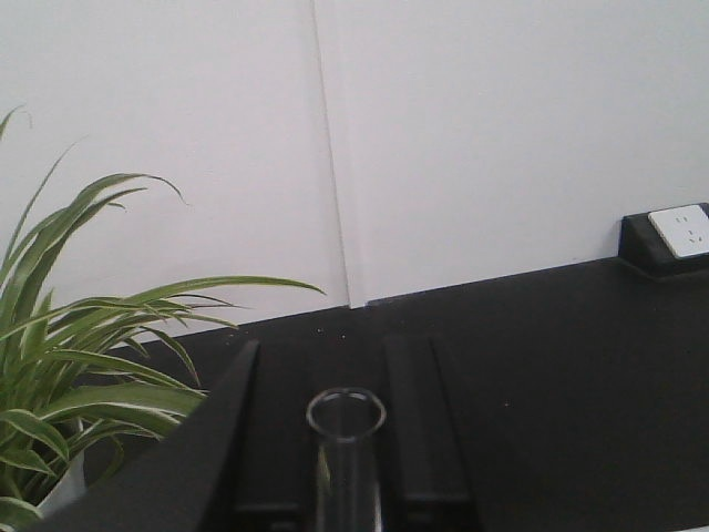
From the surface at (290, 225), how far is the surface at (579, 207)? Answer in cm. 44.8 cm
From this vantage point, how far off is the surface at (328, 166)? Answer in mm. 752 mm
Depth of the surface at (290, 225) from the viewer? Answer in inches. 30.4 in
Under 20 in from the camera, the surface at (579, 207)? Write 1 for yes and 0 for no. 0
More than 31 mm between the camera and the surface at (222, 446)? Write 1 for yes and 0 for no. 1
